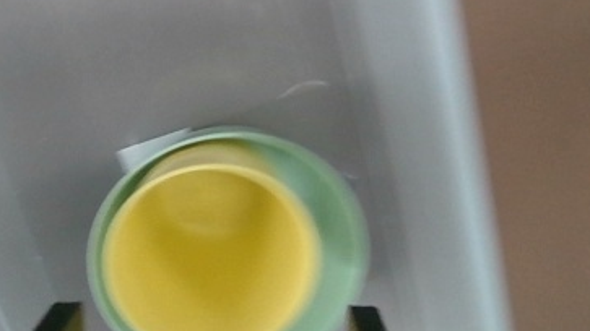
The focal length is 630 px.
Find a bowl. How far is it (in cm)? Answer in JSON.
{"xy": [343, 224], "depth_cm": 28.1}
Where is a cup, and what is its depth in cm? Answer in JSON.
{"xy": [210, 262], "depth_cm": 29.0}
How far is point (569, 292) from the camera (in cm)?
36.0
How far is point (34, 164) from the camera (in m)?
0.310
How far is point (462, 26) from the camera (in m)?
0.309
